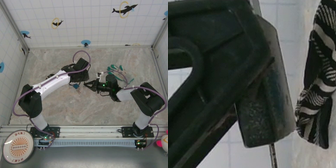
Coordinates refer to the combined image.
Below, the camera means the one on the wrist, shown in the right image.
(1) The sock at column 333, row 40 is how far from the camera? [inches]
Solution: Around 15.9in.
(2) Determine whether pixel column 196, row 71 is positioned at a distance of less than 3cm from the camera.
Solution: No.
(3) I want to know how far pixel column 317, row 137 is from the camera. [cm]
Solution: 45.6cm from the camera.
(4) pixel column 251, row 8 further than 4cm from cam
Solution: Yes.
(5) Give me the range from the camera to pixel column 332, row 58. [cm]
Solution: It's roughly 39.3cm from the lens.
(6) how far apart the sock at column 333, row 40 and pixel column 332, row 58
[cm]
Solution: About 2.4cm apart.
